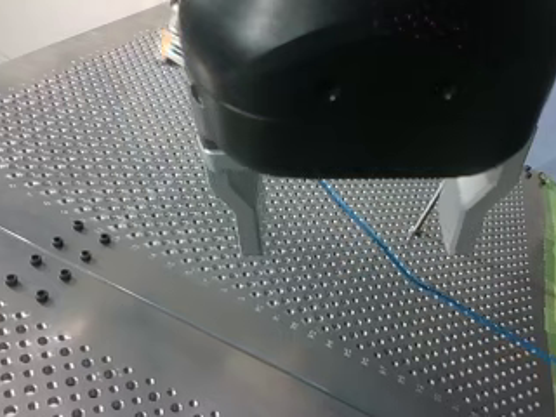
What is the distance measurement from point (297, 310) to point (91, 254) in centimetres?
21.0

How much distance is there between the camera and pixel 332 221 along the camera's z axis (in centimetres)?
68.6

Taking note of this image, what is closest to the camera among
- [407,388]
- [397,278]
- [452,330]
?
[407,388]

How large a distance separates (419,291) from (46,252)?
0.411 meters

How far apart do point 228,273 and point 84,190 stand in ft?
0.597

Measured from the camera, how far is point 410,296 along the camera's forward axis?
619mm

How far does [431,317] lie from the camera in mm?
601

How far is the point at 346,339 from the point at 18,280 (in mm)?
310

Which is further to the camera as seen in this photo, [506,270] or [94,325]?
[506,270]

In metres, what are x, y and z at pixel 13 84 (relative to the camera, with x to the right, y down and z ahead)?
(-0.333, -0.156, 0.698)

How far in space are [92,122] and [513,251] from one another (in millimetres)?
615

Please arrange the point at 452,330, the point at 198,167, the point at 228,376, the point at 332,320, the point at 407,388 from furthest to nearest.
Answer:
the point at 198,167, the point at 452,330, the point at 332,320, the point at 407,388, the point at 228,376

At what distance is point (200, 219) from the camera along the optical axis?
60.9 centimetres

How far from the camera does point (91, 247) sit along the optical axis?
529 mm

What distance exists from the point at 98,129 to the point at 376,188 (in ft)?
1.282

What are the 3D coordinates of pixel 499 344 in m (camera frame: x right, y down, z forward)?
(0.259, 0.160, 0.600)

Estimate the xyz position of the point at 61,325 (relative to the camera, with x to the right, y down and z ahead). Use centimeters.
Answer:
(-18.0, 9.8, 45.3)

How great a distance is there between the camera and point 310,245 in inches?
24.97

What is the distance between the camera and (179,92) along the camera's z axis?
2.669 feet

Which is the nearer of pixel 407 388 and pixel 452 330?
pixel 407 388

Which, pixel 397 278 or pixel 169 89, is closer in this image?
pixel 397 278

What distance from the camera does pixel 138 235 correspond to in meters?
0.561

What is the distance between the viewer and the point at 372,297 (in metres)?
0.598
